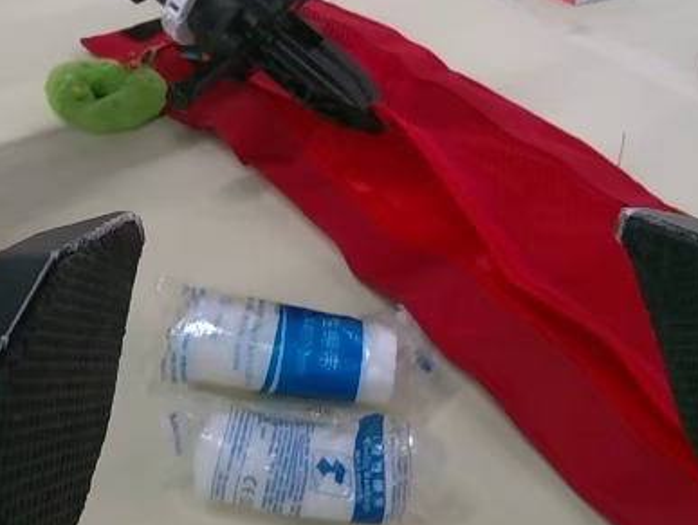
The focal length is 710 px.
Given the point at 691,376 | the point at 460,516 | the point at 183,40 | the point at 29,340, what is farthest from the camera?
the point at 183,40

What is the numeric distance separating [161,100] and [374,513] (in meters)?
0.26

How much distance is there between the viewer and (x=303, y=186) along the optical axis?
356mm

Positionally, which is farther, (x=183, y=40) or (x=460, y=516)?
(x=183, y=40)

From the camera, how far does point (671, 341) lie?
0.09m

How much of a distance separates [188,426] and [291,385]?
40 mm

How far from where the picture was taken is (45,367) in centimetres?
6.9

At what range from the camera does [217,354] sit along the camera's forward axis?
0.875ft

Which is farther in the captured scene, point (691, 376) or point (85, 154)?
point (85, 154)

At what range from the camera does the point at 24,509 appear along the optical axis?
6.5cm

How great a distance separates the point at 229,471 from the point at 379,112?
210 millimetres

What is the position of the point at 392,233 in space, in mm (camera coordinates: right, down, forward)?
(21, -14, 335)

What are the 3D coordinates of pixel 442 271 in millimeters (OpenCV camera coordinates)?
(42, 3, 319)

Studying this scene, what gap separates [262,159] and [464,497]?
19.8 cm

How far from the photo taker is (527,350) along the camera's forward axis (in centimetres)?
29.1

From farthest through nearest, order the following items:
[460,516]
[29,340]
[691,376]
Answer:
[460,516] > [691,376] > [29,340]

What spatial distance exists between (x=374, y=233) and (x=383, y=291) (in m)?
0.03

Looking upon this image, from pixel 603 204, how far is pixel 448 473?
0.16 meters

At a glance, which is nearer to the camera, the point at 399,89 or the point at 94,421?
the point at 94,421

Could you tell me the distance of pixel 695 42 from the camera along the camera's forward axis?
1.780 feet

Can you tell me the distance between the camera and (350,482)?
0.23 meters

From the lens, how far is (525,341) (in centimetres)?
29.4

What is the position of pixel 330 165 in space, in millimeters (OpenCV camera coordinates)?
(-9, -52, 366)
